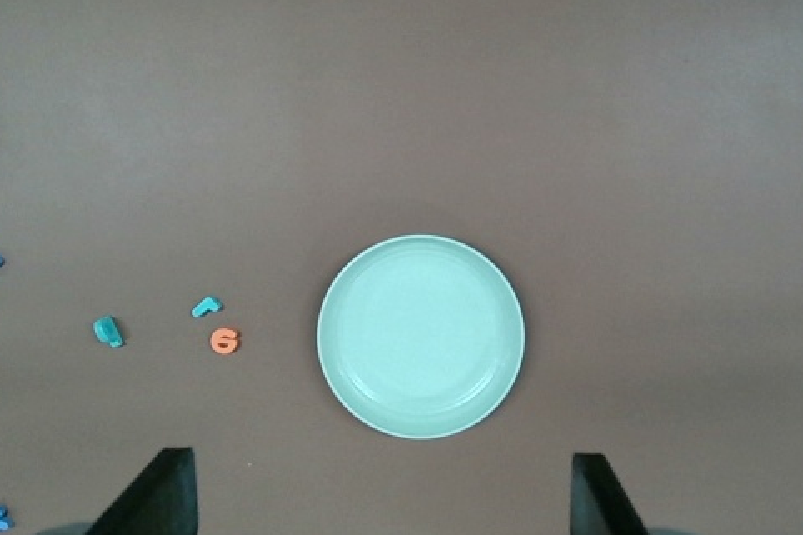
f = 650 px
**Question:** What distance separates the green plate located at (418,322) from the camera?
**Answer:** Approx. 0.636 m.

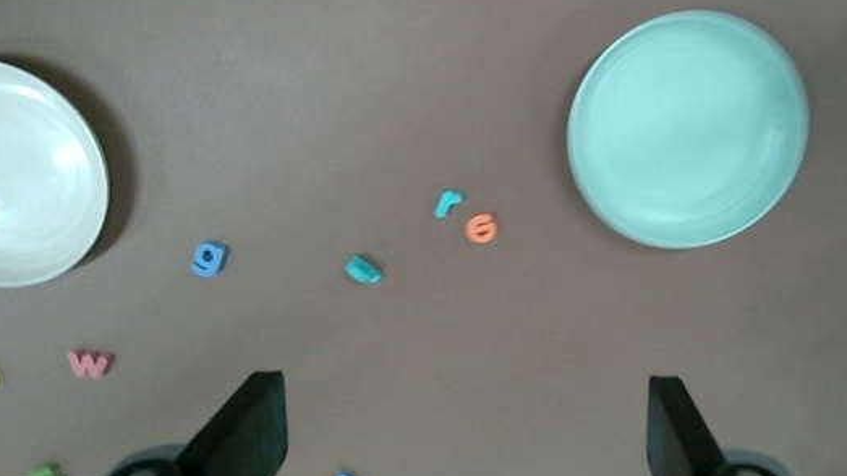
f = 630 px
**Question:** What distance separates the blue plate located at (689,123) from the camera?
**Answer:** Approx. 0.544 m.

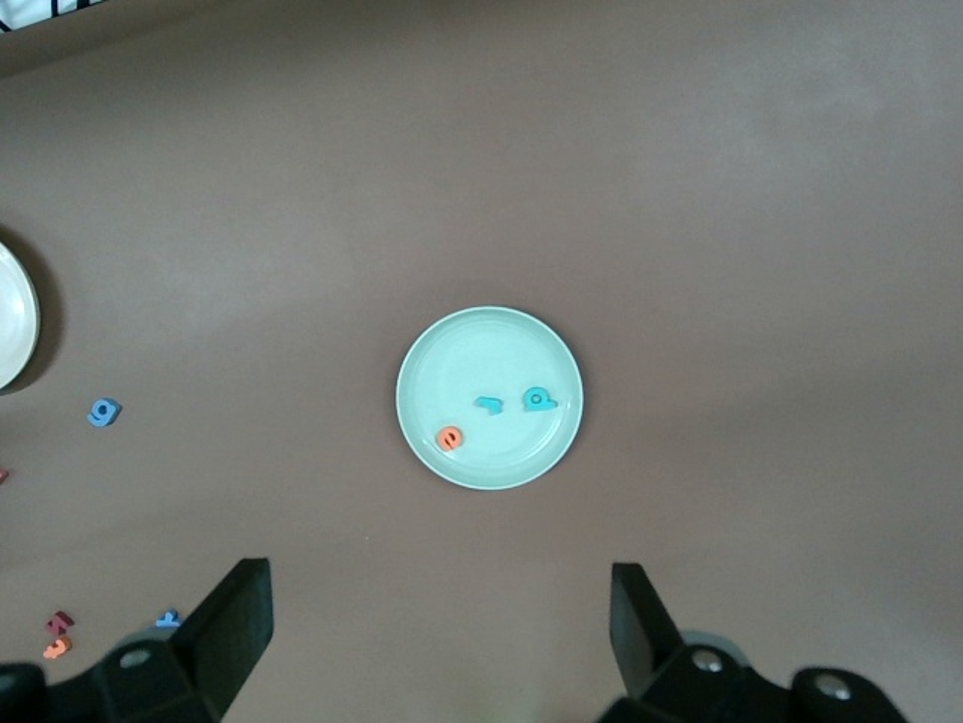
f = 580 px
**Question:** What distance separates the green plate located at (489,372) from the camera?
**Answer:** Approx. 0.637 m.

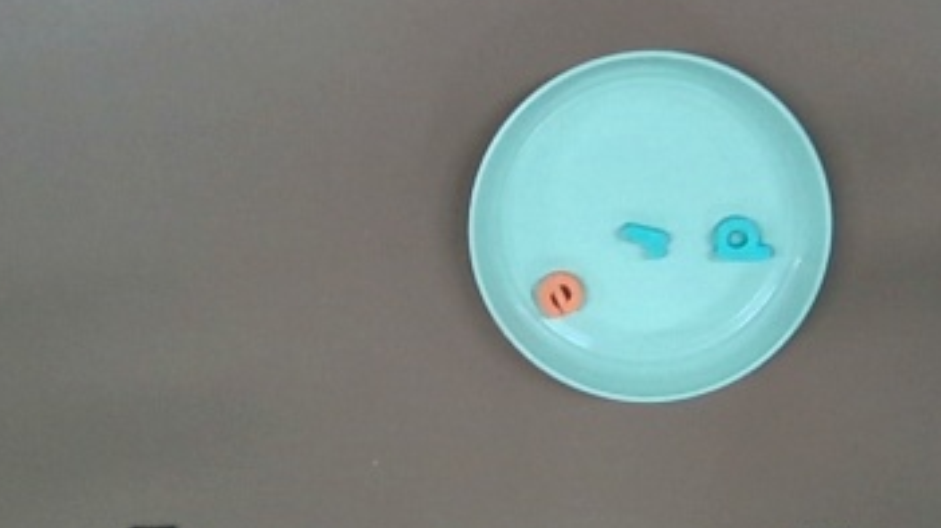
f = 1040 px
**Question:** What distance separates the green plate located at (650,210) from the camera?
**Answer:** Approx. 0.587 m.

